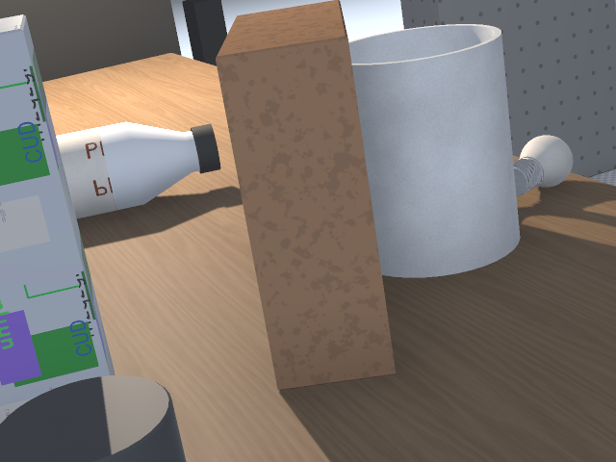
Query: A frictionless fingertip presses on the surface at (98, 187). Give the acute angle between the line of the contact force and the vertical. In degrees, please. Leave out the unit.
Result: 83
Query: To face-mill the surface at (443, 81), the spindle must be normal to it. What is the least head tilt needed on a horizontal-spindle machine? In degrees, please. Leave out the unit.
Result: 0
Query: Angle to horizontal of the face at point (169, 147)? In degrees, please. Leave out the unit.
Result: 61
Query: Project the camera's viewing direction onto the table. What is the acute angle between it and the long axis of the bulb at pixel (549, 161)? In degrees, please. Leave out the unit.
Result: 44
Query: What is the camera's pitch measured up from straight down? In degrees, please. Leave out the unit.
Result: 70
